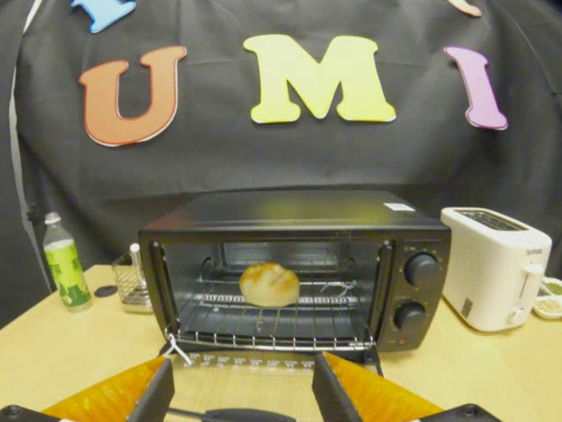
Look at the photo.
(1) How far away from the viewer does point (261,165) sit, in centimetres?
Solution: 65.7 cm.
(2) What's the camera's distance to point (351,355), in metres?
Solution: 0.305 m.
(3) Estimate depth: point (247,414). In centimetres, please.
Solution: 21.5 cm.
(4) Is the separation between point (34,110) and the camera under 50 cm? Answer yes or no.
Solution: No.
